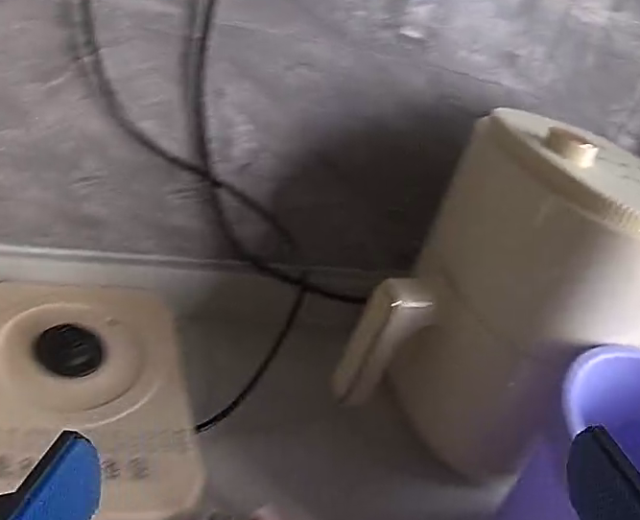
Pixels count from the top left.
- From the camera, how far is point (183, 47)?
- The camera is 0.410 m from point (183, 47).
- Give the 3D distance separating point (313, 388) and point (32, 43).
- Best guess: 0.357 m.
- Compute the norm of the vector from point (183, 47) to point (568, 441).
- 0.366 m
